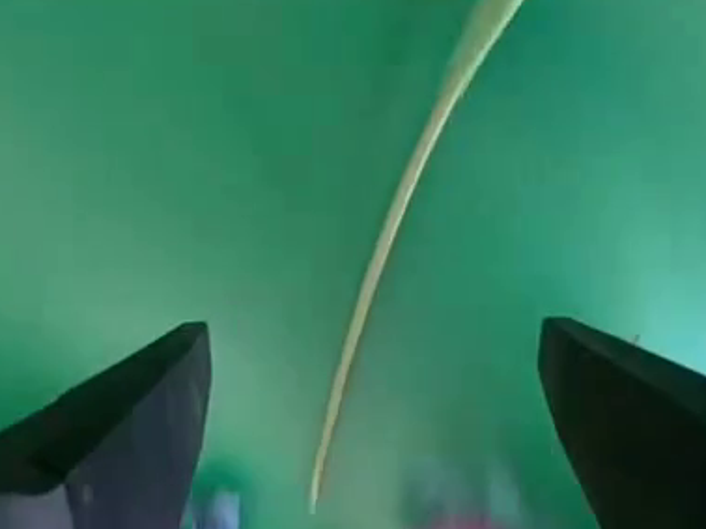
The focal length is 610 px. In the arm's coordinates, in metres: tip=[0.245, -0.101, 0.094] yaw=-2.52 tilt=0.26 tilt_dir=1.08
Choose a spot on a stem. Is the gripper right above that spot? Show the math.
Stem: at (396, 215)
Spot straight below the gripper: (414, 169)
Offset right in the image ≈ -0.004 m
Offset up in the image ≈ -0.017 m
Image right, in the arm's axes = (cos(yaw), sin(yaw)) = (cos(-2.52), sin(-2.52)) = (-0.813, -0.582)
Image up, in the arm's axes = (-sin(yaw), cos(yaw)) = (0.582, -0.813)
Move = offset right · image right + offset up · image up = -0.004 · (-0.813, -0.582) + (-0.017) · (0.582, -0.813) = (-0.007, 0.016) m
Target = tip + move = (0.245, -0.101) + (-0.007, 0.016) = (0.238, -0.085) m
Length of the move = √((-0.007)² + 0.016²) = 0.017 m
Lined up (within 0.02 m)? 0.017 < 0.02, so yes
